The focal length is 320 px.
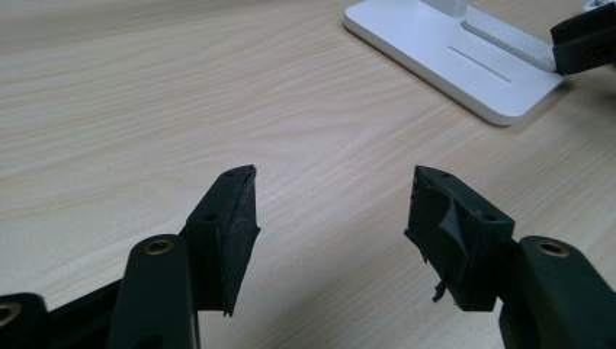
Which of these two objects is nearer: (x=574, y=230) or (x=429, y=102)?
(x=574, y=230)

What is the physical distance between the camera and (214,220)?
7.2 centimetres

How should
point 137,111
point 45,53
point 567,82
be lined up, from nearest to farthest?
point 137,111
point 45,53
point 567,82

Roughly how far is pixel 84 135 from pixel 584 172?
0.306 meters

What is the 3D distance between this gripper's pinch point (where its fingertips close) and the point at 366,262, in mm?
51

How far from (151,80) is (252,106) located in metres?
0.071

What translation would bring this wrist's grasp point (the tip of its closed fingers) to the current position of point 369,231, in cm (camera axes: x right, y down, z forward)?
(2.1, 2.1, 4.4)

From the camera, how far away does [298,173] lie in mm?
175

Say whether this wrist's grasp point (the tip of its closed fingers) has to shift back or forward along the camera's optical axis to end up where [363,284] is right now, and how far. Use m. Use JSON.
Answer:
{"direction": "forward", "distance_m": 0.027}

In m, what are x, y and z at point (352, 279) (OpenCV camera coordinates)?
(0.020, 0.047, 0.142)

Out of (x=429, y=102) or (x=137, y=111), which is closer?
(x=137, y=111)

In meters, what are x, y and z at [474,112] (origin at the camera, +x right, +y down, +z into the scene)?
(0.120, -0.045, 0.227)

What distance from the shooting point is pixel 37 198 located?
14.8 centimetres

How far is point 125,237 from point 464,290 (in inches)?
5.38

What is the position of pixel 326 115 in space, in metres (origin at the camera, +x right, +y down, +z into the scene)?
(0.012, -0.039, 0.208)

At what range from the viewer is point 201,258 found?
71 millimetres

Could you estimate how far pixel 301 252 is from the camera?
147mm

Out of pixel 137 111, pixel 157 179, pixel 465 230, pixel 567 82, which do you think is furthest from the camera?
pixel 567 82

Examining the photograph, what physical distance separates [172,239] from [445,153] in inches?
6.94

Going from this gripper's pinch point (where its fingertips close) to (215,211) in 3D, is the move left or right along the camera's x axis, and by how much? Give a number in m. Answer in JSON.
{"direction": "left", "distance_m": 0.031}

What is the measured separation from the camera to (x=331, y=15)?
11.64 inches

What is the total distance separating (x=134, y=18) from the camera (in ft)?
0.834

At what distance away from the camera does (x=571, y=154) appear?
0.213 metres

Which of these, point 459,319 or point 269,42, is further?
point 269,42

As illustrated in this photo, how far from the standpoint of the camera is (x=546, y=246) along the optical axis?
0.219 ft

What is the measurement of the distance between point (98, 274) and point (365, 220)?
0.401ft

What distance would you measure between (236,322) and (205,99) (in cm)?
13.8
